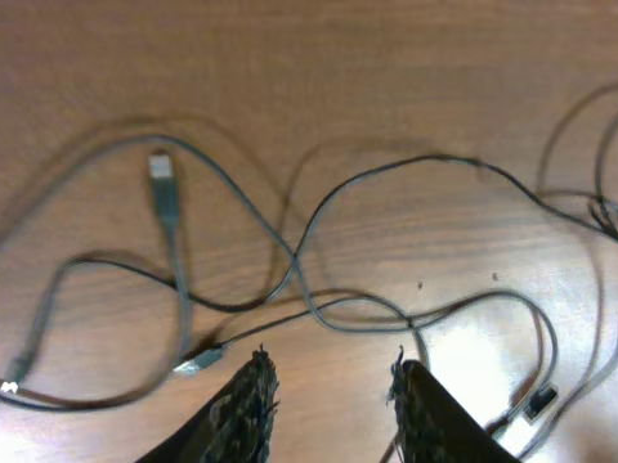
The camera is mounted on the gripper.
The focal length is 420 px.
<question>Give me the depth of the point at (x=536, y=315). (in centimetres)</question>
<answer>32.5 centimetres</answer>
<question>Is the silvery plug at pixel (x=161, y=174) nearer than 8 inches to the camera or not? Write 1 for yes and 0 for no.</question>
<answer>0</answer>
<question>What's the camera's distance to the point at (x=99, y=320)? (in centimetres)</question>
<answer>27.9 centimetres</answer>
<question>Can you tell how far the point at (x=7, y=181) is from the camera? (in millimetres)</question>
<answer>256 millimetres</answer>
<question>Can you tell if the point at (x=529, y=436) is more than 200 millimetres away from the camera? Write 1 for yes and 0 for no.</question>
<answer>1</answer>
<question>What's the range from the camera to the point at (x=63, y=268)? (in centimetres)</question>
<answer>27.0 centimetres</answer>
